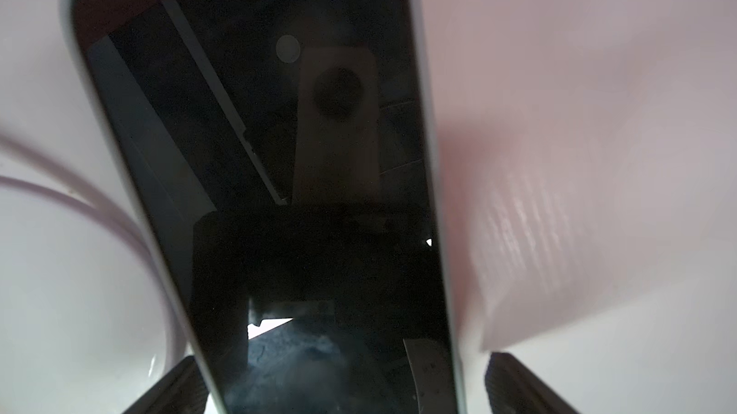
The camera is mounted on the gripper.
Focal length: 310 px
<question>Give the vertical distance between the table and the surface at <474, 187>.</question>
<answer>It's 0.0 cm up.</answer>
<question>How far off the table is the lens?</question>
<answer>It's 8.1 cm up.</answer>
